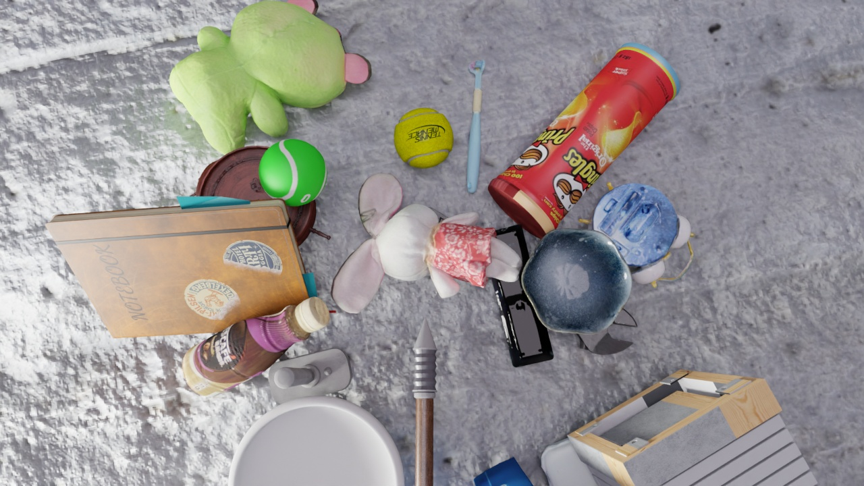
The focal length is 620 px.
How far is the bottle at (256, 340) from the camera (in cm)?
64.1
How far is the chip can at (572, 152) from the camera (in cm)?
66.4
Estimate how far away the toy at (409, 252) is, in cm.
64.9
